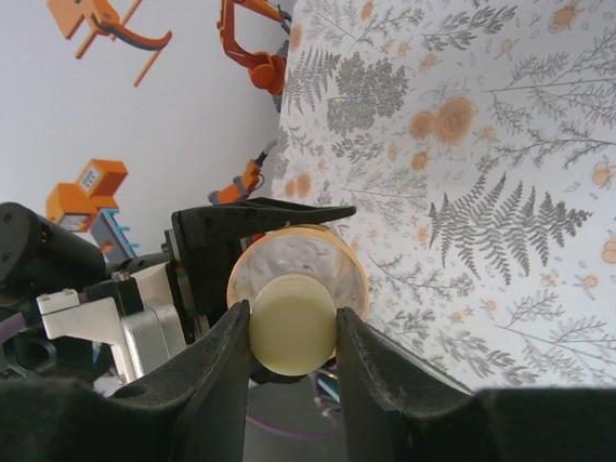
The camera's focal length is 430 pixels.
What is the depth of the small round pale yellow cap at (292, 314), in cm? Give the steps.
Actual span ≈ 3.4 cm
Opposite edges: (292, 274), (292, 374)
Span in pixels = 374 − 274 = 100 px
Depth = focal length × actual span / span in pixels = 430 × 3.4 / 100 = 14.6 cm
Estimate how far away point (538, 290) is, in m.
0.361
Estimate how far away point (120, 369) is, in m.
0.197
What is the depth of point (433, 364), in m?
0.459
